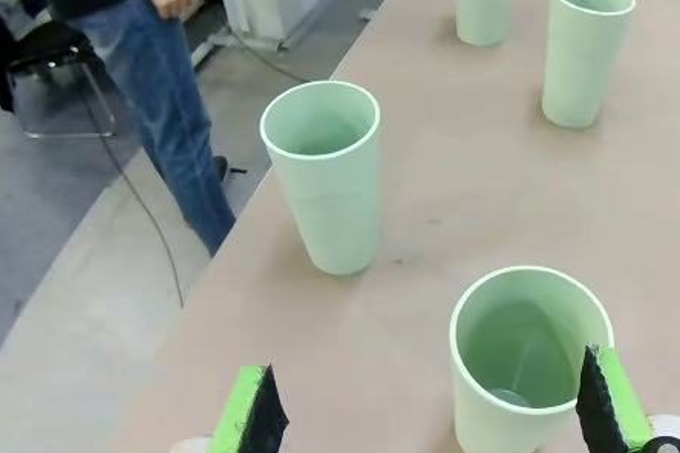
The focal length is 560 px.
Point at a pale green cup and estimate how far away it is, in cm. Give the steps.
Location: (320, 126)
Endpoints: (279, 178), (379, 178)
Apparent size = 379 - 279 = 100 px
True size ≈ 7.6 cm
Distance = focal length × true size / apparent size = 560 × 7.6 / 100 = 42.6 cm
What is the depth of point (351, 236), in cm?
45.4
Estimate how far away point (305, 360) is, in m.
0.445
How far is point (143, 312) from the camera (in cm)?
153.9
